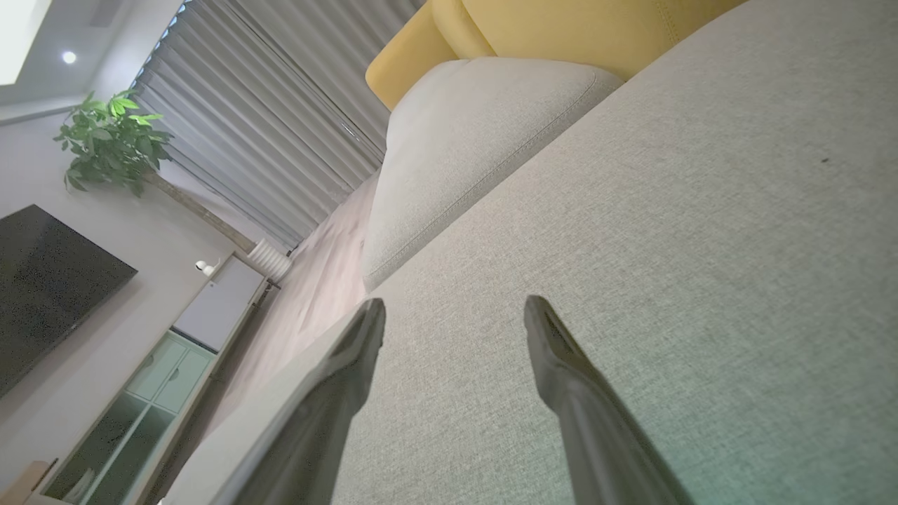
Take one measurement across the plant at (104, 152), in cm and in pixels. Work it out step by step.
True size ≈ 70.6 cm
Edge pixels: (77, 189), (136, 113)
Size in pixels = √((136 - 77)² + (189 - 113)²) = 96 px
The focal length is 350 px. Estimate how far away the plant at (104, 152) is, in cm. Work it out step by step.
Depth = focal length · true size / size in pixels = 350 · 70.6 / 96 = 257.4 cm
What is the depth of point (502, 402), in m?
0.183
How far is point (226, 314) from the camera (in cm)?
242.0
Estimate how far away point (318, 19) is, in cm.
284.4
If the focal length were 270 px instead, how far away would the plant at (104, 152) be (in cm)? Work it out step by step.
Depth = focal length · true size / size in pixels = 270 · 70.6 / 96 = 198.6 cm
